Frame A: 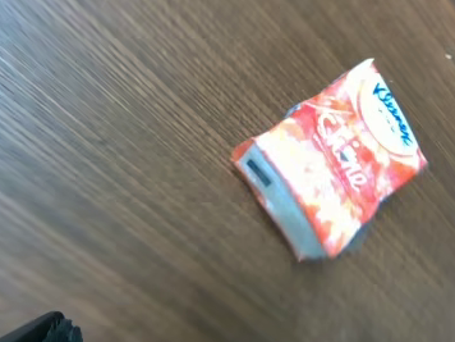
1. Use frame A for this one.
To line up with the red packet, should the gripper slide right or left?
Right.
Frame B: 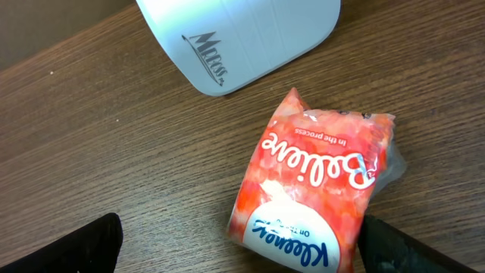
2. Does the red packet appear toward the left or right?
Right.
